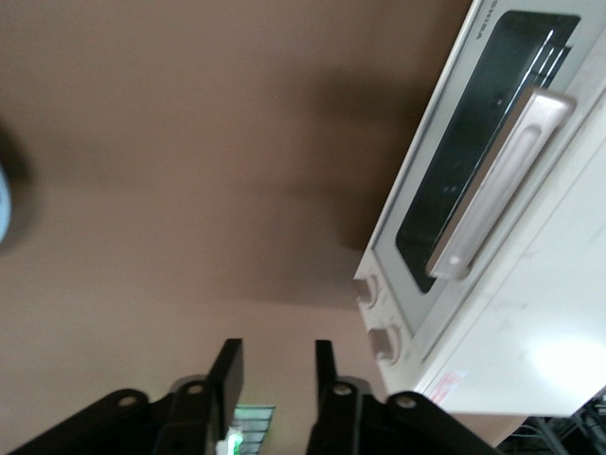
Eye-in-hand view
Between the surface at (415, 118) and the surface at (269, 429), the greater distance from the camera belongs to the surface at (269, 429).
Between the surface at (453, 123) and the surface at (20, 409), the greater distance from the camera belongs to the surface at (20, 409).
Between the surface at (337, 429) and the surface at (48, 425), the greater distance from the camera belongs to the surface at (48, 425).
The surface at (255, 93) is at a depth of 35.0 centimeters.
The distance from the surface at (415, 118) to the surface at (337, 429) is 36.3 centimeters.
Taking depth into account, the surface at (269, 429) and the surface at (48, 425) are 37.1 centimeters apart.
